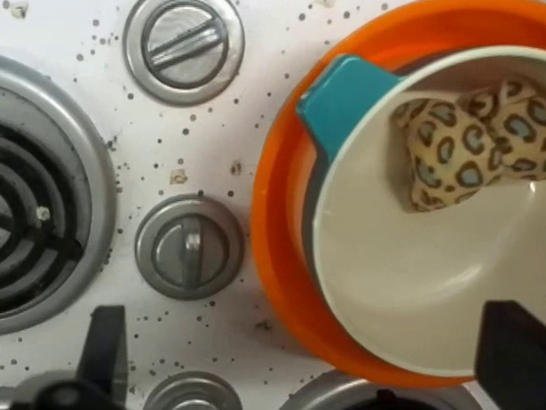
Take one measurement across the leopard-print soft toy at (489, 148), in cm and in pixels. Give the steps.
Physical size ≈ 3.8 cm
Edges: (475, 90), (498, 182)
Size in pixels = √((498 - 475)² + (182 - 90)²) = 95 px
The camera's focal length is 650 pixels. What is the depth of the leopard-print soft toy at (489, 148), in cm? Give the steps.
Depth = focal length × physical size / size in pixels = 650 × 3.8 / 95 = 26.0 cm
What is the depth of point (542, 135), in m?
0.247
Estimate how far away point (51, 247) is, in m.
0.305
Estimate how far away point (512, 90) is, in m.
0.252
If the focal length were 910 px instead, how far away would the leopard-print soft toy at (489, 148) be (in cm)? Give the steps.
Depth = focal length × physical size / size in pixels = 910 × 3.8 / 95 = 36.4 cm
